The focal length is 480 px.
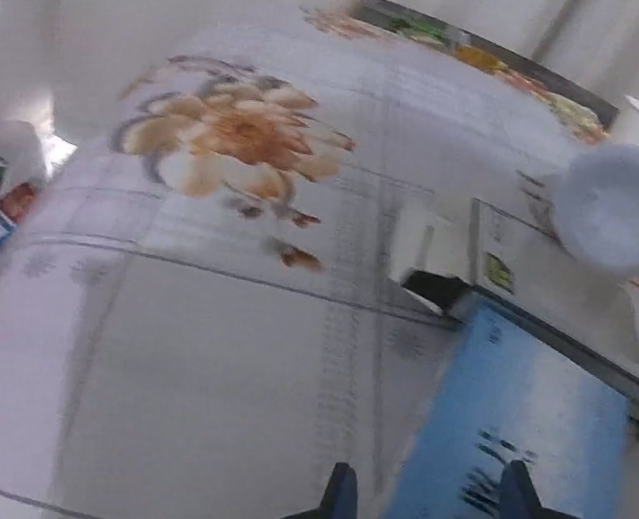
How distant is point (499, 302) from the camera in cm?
16.5

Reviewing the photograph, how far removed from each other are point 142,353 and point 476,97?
373 mm

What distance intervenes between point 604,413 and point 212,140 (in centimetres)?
22.4

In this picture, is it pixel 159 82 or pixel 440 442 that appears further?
pixel 159 82

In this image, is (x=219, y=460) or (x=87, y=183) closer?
(x=219, y=460)

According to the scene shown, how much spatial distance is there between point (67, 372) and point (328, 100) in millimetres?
241

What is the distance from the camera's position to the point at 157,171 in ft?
0.72

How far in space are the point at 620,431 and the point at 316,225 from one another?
155 millimetres

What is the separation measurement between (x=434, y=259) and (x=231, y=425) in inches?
3.72

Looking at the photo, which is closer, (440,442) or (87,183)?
(440,442)

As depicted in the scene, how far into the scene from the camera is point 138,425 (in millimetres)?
135

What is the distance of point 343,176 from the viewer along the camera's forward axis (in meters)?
0.25

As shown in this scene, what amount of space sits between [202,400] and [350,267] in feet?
0.29

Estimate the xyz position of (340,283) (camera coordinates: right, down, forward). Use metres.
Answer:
(0.009, 0.010, 0.198)

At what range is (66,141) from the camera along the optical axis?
3.272ft

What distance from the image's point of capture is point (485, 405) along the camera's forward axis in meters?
0.13

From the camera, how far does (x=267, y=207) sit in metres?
0.22

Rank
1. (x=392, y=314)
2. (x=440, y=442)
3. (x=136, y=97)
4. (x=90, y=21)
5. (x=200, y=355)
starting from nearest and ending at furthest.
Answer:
(x=440, y=442) < (x=200, y=355) < (x=392, y=314) < (x=136, y=97) < (x=90, y=21)

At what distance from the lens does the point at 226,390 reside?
0.15 metres

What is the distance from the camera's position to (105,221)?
0.19 m

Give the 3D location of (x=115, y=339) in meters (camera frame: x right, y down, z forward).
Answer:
(-0.072, 0.024, 0.154)

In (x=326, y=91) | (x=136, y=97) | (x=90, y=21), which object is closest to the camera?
(x=136, y=97)

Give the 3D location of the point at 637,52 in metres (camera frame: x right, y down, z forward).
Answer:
(0.623, -0.486, 0.782)
